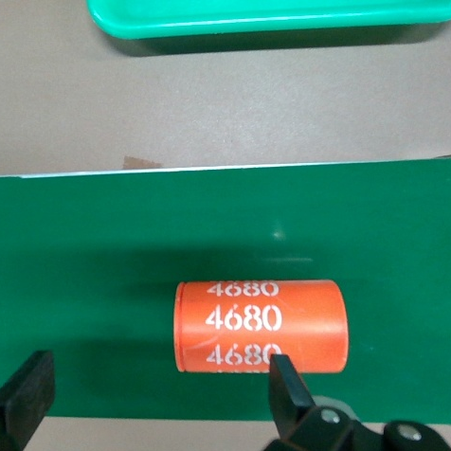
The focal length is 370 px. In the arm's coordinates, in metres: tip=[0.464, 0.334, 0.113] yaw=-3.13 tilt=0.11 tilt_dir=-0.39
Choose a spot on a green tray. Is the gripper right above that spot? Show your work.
Green tray: pixel (128, 19)
Where the gripper would land: (168, 353)
Offset right in the picture ~ -0.038 m
Offset up in the picture ~ 0.198 m
Picture right, in the arm's axes = (cos(yaw), sin(yaw)) = (cos(-3.13), sin(-3.13)) = (-1.000, -0.012)
Picture up, in the arm's axes = (-sin(yaw), cos(yaw)) = (0.012, -1.000)
Move = offset right * picture right + offset up * picture up = -0.038 * (-1.000, -0.012) + 0.198 * (0.012, -1.000) = (0.040, -0.198) m
New position = tip + move = (0.464, 0.334) + (0.040, -0.198) = (0.504, 0.136) m
Length of the move = sqrt(0.040**2 + (-0.198)**2) = 0.202 m
Lined up (within 0.02 m)? 0.202 >= 0.02, so no
